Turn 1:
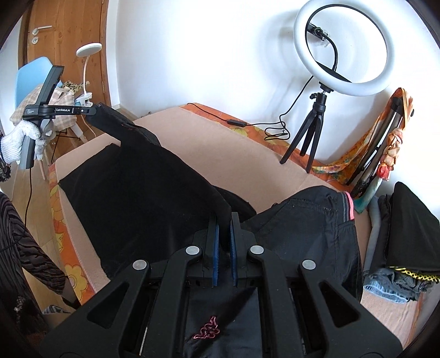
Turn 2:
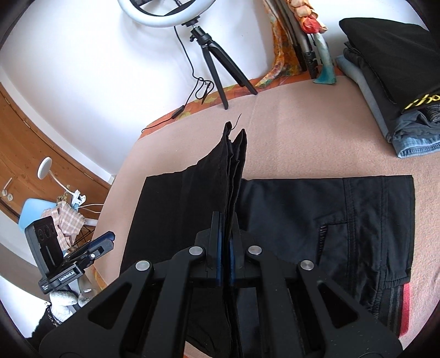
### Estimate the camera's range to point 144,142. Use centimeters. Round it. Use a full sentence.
Point 144,142 sits 59 centimetres from the camera.

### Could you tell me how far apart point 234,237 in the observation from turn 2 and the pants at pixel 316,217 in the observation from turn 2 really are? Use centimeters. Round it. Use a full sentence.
The straight-line distance between point 234,237 in the observation from turn 2 and the pants at pixel 316,217 in the observation from turn 2 is 12 centimetres.

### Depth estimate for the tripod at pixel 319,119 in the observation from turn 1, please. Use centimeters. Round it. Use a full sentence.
From the look of it, the tripod at pixel 319,119 in the observation from turn 1 is 34 centimetres from the camera.

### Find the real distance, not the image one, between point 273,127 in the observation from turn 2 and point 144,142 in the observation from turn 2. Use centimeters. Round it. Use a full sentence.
The Euclidean distance from point 273,127 in the observation from turn 2 to point 144,142 in the observation from turn 2 measures 49 centimetres.

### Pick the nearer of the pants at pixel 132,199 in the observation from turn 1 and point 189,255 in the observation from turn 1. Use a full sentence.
Depth-wise, of the pants at pixel 132,199 in the observation from turn 1 and point 189,255 in the observation from turn 1, the nearer is point 189,255 in the observation from turn 1.

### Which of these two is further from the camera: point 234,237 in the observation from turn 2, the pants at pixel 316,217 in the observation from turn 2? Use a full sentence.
Of the pair point 234,237 in the observation from turn 2 and the pants at pixel 316,217 in the observation from turn 2, the one farther out is the pants at pixel 316,217 in the observation from turn 2.

